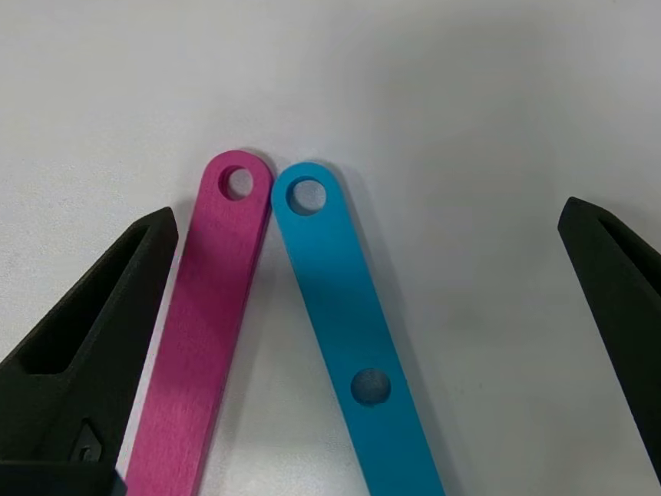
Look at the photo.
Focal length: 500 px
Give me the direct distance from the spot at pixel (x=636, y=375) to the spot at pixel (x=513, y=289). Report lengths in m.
0.042 metres
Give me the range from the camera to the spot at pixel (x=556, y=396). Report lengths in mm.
130 millimetres
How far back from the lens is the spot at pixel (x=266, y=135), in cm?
13.5 centimetres
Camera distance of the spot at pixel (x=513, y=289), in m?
0.131 metres
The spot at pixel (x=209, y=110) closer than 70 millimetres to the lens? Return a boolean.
false
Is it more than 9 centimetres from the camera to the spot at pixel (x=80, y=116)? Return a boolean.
true
